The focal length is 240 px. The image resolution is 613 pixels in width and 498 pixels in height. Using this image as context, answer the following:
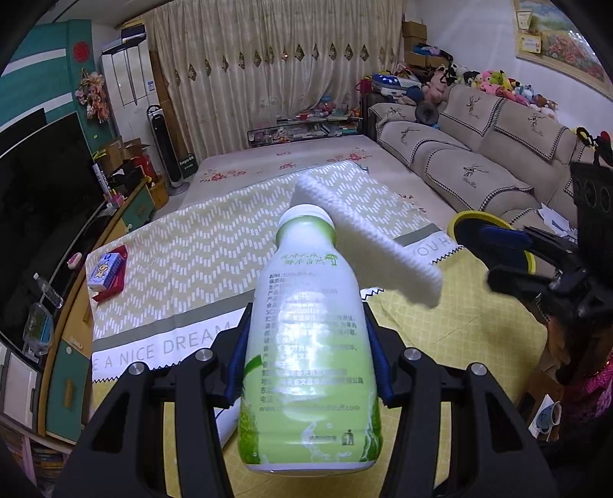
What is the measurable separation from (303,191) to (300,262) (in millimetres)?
80

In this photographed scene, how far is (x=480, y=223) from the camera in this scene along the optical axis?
1.558 feet

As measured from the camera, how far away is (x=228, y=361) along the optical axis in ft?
0.24

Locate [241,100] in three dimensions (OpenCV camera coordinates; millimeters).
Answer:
(-744, -1818, 2309)

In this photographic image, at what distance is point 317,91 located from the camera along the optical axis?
7.846 feet

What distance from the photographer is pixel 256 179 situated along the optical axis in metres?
1.77

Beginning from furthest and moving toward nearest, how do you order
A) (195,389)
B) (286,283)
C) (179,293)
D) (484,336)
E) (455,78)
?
(455,78)
(179,293)
(484,336)
(286,283)
(195,389)

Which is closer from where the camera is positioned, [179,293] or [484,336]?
[484,336]

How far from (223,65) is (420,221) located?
2.81 metres

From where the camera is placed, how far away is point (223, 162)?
2177 millimetres

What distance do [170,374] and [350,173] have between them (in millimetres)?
498

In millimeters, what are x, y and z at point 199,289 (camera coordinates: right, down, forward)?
(-152, 53, 316)

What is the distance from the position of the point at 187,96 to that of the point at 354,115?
200.3cm

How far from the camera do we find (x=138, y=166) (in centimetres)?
170.3

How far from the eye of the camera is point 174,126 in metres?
2.13

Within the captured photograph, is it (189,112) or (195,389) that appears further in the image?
(189,112)

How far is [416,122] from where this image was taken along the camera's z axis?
183.9cm

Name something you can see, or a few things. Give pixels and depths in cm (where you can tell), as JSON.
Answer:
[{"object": "tissue pack", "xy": [105, 270], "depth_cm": 31.5}, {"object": "white-and-green plastic bottle", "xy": [310, 345], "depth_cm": 7.9}, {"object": "yellow cloth", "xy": [460, 345], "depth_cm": 22.2}, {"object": "white ribbed knitted strip", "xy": [368, 238]}, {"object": "chevron-patterned cloth", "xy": [184, 268], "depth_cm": 34.7}]
